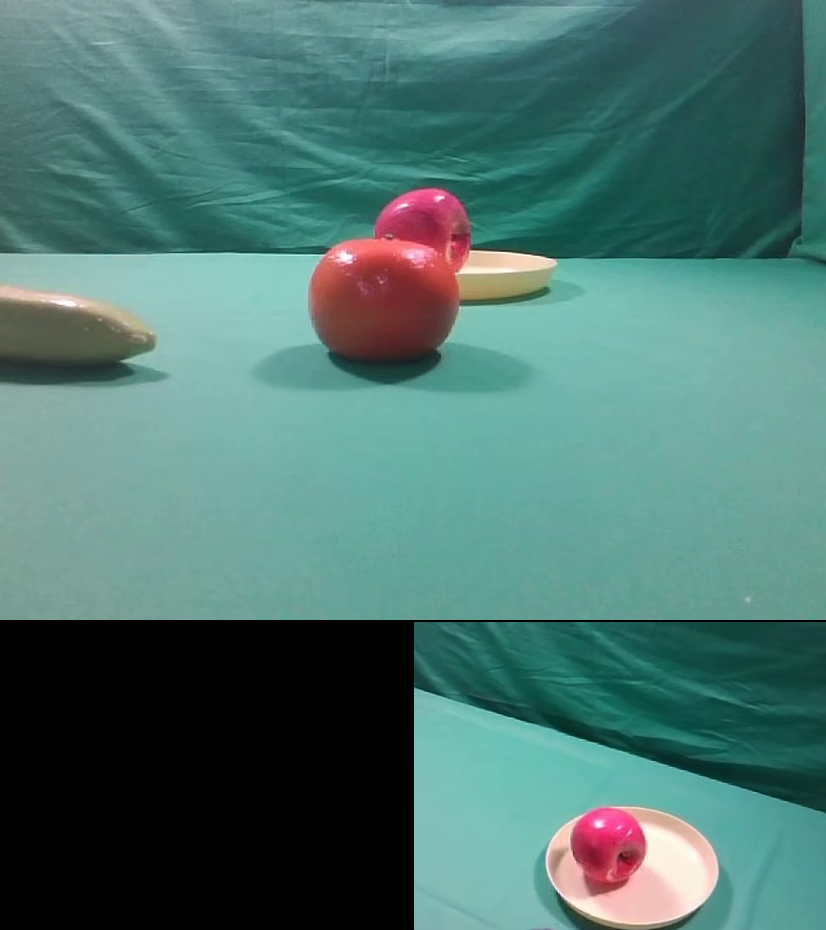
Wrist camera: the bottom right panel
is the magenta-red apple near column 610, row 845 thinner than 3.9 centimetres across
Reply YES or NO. NO
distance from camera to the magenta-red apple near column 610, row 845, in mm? It's roughly 571 millimetres from the lens.
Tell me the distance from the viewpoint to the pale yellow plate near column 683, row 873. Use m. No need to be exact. About 0.63 metres.
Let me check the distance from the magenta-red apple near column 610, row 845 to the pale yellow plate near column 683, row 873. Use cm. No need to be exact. About 11 centimetres, straight-line.
